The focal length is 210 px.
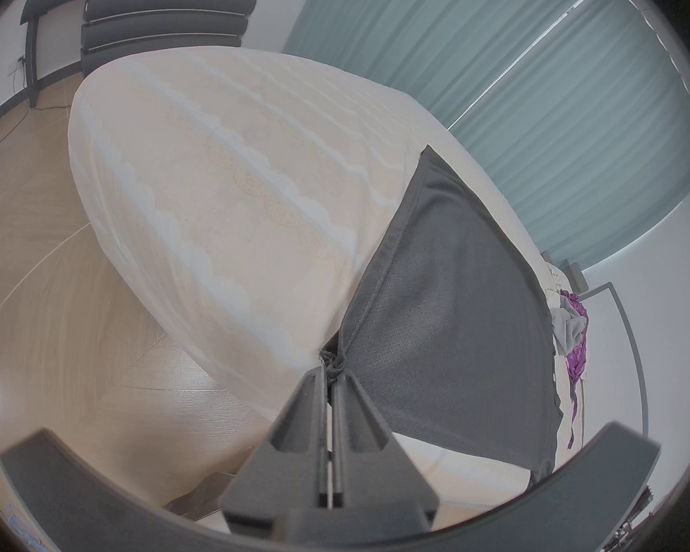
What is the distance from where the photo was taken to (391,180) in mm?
212

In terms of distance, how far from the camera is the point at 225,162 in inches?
4.41

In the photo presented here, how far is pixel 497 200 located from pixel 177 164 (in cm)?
96.2

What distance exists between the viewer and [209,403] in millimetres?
352

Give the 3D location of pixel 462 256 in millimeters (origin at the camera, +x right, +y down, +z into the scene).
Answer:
(136, -22, 220)

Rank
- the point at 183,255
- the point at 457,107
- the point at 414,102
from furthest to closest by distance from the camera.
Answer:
the point at 457,107, the point at 414,102, the point at 183,255

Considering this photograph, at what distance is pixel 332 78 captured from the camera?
324mm

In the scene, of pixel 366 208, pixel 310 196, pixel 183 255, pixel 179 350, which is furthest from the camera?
pixel 179 350

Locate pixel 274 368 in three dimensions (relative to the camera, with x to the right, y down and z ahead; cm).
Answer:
(-3.9, 5.2, 10.6)

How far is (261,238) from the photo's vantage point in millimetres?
109

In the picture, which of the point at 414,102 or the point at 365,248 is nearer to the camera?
the point at 365,248

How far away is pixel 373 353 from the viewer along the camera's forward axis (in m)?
0.120

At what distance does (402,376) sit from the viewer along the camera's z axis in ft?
0.416

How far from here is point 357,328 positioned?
11.7 centimetres

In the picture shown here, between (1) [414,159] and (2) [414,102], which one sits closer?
(1) [414,159]

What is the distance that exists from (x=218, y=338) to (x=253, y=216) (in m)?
0.076

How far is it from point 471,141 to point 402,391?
1770 mm

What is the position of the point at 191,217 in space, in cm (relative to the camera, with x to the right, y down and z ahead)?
(-8.5, -3.2, 9.4)

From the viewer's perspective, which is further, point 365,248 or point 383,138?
point 383,138

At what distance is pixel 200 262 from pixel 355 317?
0.303 feet

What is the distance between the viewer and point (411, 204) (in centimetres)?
20.2

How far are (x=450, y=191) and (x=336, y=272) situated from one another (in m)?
0.249

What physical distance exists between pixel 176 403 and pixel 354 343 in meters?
0.469
